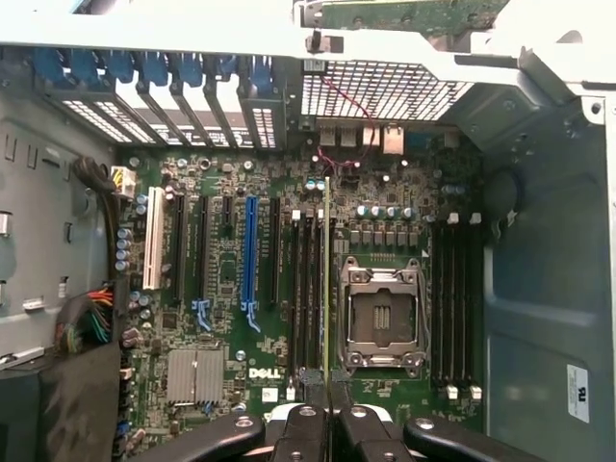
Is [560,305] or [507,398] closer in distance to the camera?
[560,305]

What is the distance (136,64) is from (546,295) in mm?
305

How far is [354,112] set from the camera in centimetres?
30.0

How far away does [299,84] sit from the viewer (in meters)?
0.25

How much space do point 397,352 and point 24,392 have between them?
26.2cm

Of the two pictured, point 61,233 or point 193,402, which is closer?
point 61,233

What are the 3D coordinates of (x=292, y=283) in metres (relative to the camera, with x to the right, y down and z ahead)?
(-0.013, 0.042, 0.333)

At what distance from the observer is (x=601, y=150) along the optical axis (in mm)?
204

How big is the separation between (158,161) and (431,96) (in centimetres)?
23.3

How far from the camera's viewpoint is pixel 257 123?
0.27 m

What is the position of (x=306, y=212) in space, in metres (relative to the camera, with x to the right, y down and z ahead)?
(-0.001, -0.019, 0.318)

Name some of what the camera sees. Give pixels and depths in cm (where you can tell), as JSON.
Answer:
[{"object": "ram", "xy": [326, 290]}, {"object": "board", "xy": [192, 290], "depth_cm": 32.8}, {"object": "socket", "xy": [379, 322], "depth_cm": 33.0}]

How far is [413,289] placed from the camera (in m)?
0.33

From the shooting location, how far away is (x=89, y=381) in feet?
0.83

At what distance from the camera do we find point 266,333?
1.076ft

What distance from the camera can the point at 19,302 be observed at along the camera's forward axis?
0.732ft

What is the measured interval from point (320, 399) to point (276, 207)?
0.23 m

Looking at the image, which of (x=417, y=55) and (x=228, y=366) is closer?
(x=417, y=55)
